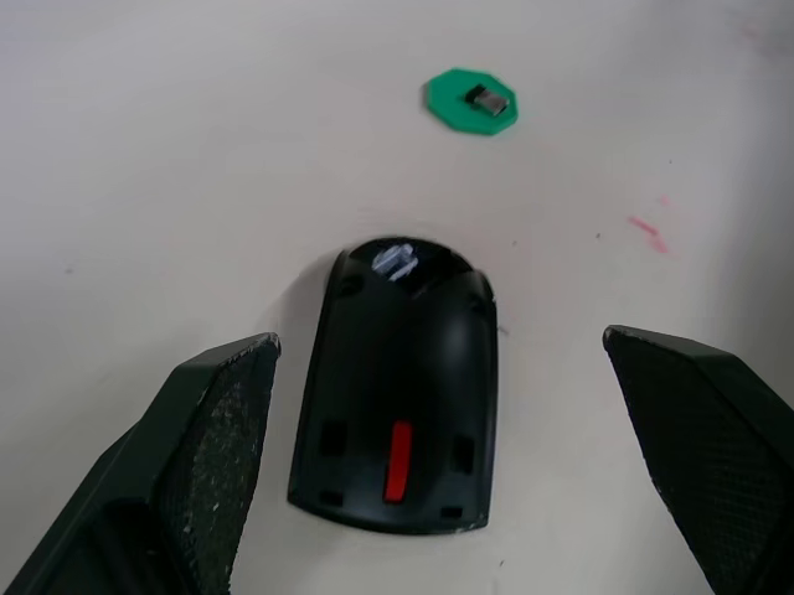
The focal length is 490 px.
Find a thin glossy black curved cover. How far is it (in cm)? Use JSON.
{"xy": [398, 428], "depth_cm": 13.6}
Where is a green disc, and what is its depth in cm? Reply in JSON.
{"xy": [448, 89], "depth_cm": 24.0}
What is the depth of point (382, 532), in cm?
12.9
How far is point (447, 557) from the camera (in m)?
0.134
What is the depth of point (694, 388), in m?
0.073
